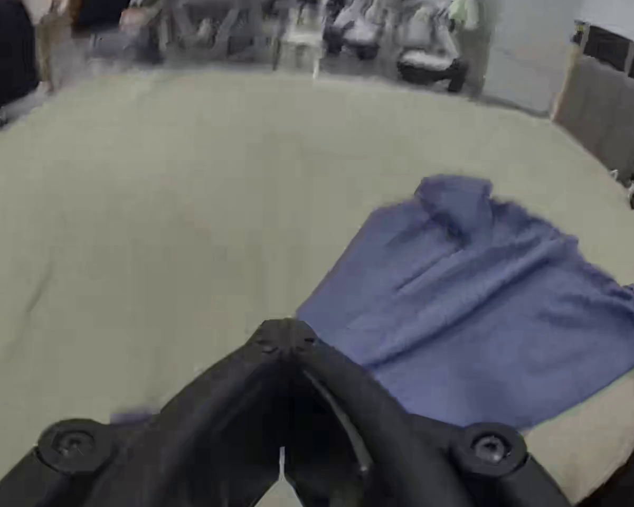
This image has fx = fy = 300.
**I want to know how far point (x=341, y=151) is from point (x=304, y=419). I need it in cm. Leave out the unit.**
49.2

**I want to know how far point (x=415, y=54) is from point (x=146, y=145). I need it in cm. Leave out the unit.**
287.4

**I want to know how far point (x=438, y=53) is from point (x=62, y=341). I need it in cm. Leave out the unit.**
338.3

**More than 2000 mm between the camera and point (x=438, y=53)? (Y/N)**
Y.

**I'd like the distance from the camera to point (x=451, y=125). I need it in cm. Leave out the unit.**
70.7

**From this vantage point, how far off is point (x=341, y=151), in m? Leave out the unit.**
0.520

